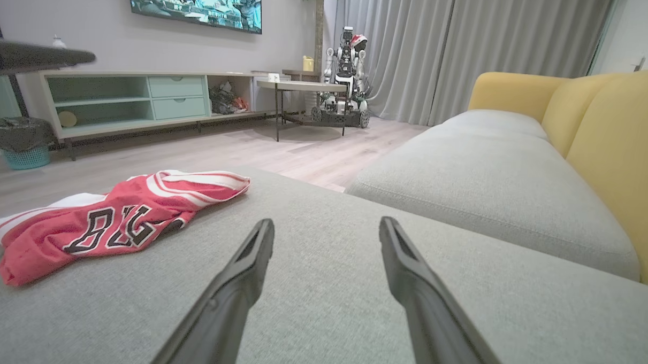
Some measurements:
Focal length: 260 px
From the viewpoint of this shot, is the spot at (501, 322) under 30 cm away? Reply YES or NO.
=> YES
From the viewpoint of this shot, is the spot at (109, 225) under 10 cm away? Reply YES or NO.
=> NO
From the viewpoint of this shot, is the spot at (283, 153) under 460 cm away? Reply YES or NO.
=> YES
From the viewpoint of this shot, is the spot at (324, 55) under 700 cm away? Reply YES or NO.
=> YES
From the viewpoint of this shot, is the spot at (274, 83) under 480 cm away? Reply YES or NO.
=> YES
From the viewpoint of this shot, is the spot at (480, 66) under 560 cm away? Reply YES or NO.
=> YES
